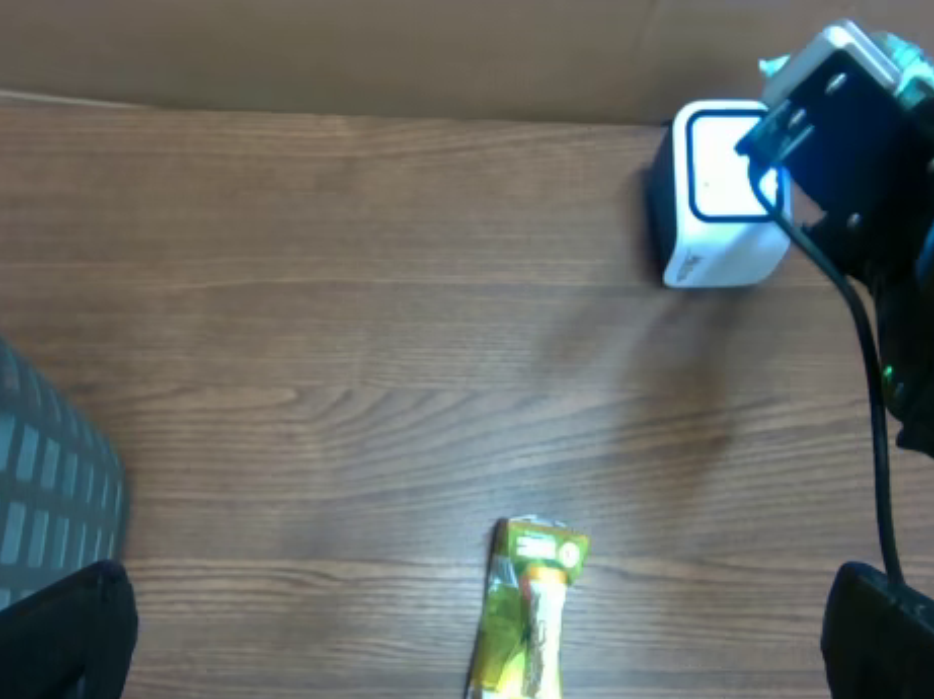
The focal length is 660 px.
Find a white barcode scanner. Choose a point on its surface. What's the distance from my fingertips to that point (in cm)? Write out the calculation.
Where the fingertips would meet: pixel (464, 600), depth ≈ 9.5 cm
White barcode scanner: pixel (720, 240), depth ≈ 48.2 cm
Forward = object depth - fingertip depth = 48.2 - 9.5 = 38.7 cm
Right of the fingertips ≈ 18.4 cm
Down from the fingertips ≈ -12.7 cm
Total distance = √(forward² + right² + down²) = √(38.7² + 18.4² + (-12.7)²) = 44.7 cm
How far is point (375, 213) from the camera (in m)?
0.543
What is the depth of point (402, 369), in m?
0.497
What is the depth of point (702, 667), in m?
0.435
